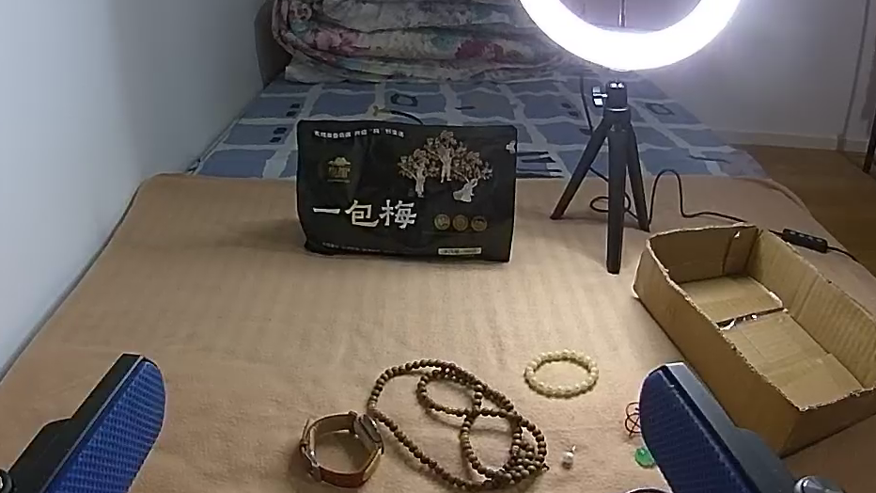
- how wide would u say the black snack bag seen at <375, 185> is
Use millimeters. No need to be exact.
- Approximately 143 mm.
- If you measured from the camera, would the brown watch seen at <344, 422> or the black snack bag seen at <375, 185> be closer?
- The nearer one is the brown watch.
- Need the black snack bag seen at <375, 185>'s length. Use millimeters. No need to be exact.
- Around 233 mm long.
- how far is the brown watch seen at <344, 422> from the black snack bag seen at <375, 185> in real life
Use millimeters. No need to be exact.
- Best guess: 281 mm.
